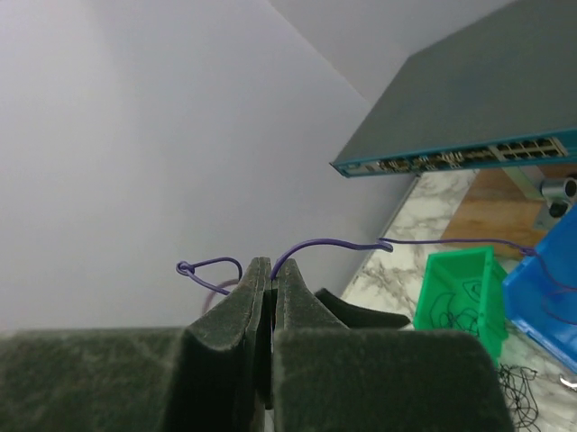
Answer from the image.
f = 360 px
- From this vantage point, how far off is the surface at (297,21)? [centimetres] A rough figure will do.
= 83
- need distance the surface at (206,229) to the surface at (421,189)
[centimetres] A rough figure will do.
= 56
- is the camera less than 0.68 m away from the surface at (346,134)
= no
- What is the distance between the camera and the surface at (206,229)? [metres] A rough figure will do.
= 0.80
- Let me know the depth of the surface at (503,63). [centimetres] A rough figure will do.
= 43
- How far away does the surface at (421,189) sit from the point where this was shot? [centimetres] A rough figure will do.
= 93
